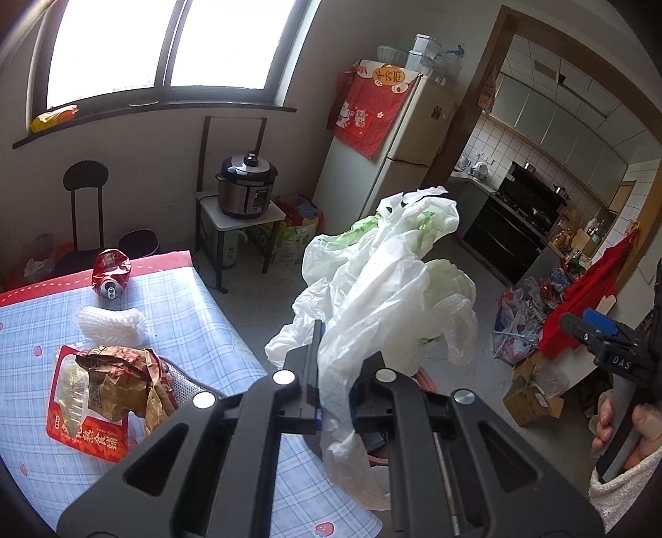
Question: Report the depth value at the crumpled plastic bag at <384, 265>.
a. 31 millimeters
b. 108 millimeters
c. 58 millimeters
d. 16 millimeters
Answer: b.

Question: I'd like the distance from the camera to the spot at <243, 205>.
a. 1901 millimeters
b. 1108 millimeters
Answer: b.

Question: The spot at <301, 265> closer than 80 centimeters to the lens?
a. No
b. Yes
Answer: a.

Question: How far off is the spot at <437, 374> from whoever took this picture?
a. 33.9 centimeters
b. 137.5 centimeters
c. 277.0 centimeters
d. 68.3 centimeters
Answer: b.

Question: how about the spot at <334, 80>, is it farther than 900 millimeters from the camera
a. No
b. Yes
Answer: b.

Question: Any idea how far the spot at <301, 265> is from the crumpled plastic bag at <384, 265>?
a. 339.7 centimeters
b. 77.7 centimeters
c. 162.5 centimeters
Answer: c.

